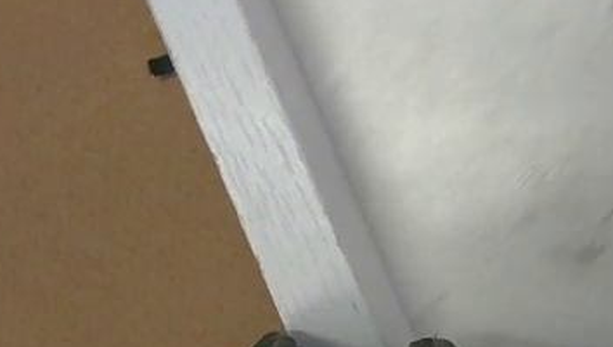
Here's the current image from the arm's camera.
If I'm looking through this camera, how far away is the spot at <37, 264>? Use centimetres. Maybe 18.0 centimetres.
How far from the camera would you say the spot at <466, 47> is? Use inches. 6.3 inches, roughly.
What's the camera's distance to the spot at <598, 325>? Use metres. Somewhere near 0.151 metres.
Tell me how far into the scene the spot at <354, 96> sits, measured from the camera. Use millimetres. About 168 millimetres from the camera.
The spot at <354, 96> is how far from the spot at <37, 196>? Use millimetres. About 78 millimetres, straight-line.
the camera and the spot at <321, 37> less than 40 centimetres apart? yes
